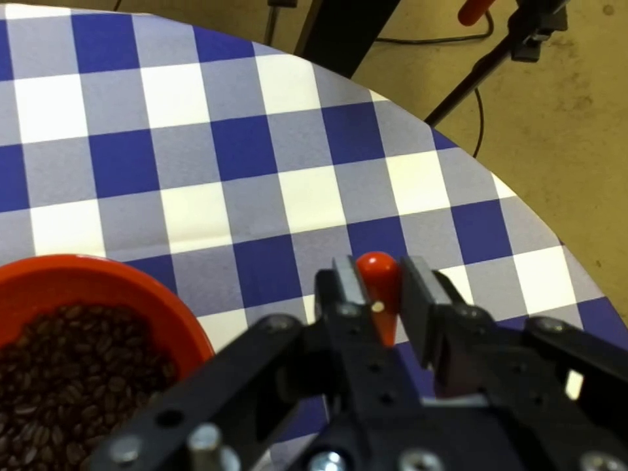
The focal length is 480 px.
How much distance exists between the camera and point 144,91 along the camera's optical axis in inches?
12.65

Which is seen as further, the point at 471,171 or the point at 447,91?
the point at 447,91

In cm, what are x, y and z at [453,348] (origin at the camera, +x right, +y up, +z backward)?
(3.3, -2.7, -11.8)

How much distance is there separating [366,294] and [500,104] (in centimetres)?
130.0

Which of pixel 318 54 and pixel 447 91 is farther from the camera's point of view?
pixel 447 91

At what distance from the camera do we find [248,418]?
0.103 meters

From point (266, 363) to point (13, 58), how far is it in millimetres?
310

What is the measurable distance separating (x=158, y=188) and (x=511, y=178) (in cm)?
114.5

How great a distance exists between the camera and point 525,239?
369 mm

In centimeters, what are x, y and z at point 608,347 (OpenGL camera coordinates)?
(7.0, -2.7, -11.8)

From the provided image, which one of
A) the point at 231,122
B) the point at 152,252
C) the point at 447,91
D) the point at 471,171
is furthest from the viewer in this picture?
the point at 447,91

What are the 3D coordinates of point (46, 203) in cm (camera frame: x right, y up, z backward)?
(-16.9, 2.1, -29.5)

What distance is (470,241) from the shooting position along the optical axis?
358 mm

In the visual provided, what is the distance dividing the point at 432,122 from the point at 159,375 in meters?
0.428

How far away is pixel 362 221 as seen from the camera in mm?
341

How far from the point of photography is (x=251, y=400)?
4.00 inches

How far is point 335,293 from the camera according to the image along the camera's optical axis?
0.149m

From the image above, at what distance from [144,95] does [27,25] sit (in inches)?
3.51

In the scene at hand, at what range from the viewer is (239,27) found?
1152mm

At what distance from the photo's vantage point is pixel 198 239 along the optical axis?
12.32 inches

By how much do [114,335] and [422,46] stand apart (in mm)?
1198

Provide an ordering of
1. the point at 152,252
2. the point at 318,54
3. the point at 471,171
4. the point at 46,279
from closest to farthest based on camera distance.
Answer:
the point at 46,279 → the point at 152,252 → the point at 471,171 → the point at 318,54
